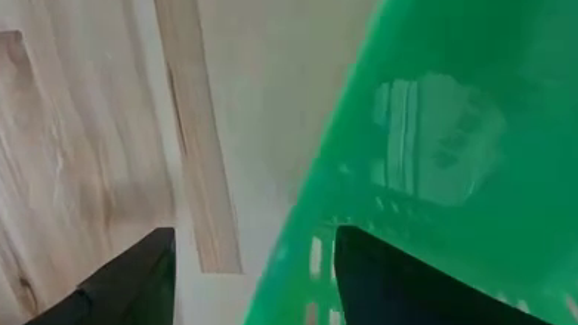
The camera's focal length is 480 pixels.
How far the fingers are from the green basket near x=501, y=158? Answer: Around 86 mm, I'd say.
